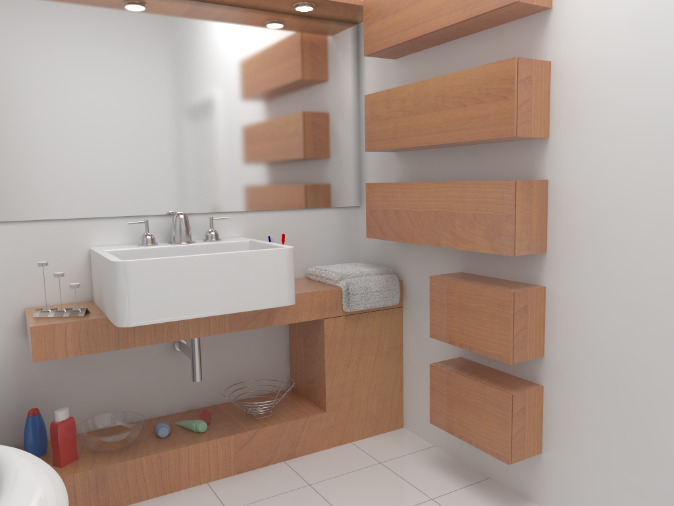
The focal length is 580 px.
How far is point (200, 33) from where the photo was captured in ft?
8.09

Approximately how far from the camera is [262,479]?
231cm

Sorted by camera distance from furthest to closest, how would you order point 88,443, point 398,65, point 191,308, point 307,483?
point 398,65 → point 307,483 → point 88,443 → point 191,308

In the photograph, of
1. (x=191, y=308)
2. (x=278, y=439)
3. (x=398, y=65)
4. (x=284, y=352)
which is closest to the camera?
(x=191, y=308)

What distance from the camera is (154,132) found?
241 cm

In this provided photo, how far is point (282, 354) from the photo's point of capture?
2811 mm

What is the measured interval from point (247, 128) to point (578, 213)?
146 cm

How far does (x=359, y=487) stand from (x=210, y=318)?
862 millimetres

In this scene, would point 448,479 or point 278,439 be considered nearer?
point 448,479

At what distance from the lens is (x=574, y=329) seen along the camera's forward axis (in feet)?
6.23

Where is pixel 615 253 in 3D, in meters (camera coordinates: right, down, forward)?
(0.84, 0.00, 1.75)

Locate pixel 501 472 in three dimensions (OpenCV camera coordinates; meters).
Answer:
(0.63, 0.84, 2.23)

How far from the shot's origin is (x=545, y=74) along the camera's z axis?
1891 millimetres

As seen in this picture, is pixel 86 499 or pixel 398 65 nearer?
pixel 86 499

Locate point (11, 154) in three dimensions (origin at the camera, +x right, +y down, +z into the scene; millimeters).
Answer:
(-1203, -364, 2157)

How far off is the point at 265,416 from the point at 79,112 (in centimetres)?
144

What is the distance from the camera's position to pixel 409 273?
264 cm

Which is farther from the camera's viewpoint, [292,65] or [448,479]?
[292,65]

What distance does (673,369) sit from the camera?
163cm

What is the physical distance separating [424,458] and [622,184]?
1384 mm

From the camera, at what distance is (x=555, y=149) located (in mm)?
1908

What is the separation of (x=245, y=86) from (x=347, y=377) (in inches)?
53.8

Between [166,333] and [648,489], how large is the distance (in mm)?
1658
